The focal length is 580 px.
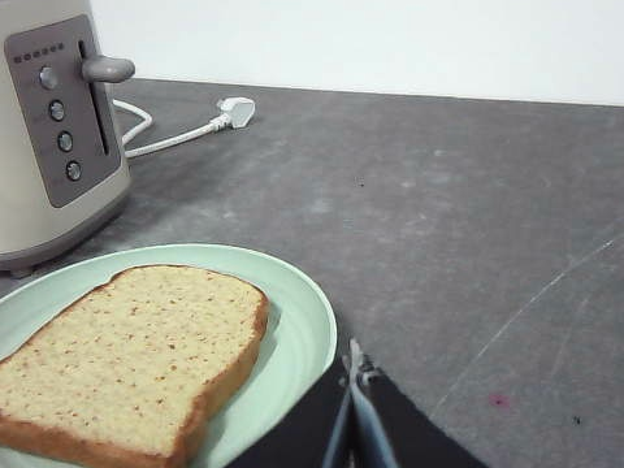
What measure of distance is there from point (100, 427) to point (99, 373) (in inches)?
1.41

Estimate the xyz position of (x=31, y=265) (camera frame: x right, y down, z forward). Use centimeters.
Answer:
(-19.0, 2.2, 41.6)

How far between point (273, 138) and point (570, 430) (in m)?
0.454

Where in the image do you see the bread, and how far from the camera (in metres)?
(124, 364), 0.297 metres

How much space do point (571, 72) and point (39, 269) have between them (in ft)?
1.971

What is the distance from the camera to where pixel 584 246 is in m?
0.414

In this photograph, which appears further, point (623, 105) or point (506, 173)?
point (623, 105)

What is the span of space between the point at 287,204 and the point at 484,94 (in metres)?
0.364

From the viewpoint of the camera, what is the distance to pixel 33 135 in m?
0.378

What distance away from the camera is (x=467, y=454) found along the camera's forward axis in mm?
86

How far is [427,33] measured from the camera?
716 mm

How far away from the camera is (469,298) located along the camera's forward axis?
1.203ft

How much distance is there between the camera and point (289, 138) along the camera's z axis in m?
0.642

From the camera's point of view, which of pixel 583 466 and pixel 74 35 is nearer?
pixel 583 466

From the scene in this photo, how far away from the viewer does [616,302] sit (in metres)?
0.353

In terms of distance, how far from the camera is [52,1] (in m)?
0.380

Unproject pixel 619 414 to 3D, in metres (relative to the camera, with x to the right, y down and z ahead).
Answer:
(0.151, 0.088, 0.276)

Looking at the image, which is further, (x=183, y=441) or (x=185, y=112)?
(x=185, y=112)
